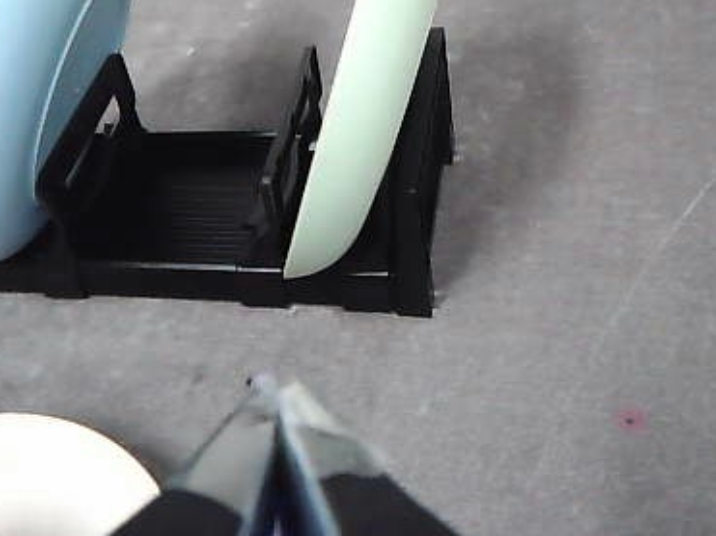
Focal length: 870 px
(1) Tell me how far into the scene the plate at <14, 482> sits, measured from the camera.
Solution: It's about 36.1 cm away.
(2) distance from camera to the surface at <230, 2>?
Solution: I'd estimate 62.4 cm.
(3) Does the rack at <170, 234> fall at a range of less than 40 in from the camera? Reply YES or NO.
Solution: YES
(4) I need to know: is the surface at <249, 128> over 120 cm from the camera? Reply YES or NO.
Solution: NO
